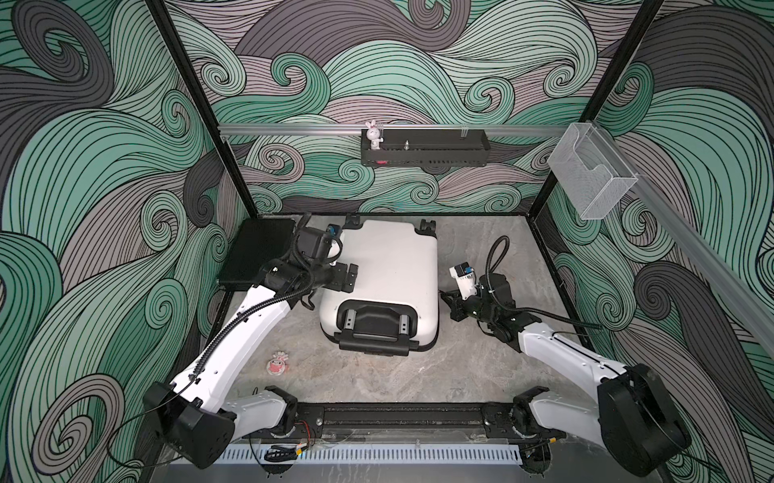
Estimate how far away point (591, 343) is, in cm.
93.3
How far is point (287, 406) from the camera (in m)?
0.642
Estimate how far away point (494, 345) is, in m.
0.879
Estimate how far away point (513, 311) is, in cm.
66.0
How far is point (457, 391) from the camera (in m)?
0.799
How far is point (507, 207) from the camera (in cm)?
126.1
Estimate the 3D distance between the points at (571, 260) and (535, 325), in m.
0.575
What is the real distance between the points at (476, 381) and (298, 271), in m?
0.613
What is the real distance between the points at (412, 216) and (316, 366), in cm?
69.2
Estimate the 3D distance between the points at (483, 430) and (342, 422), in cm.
35.9
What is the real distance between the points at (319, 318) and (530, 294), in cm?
71.2
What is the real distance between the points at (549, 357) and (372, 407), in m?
0.467
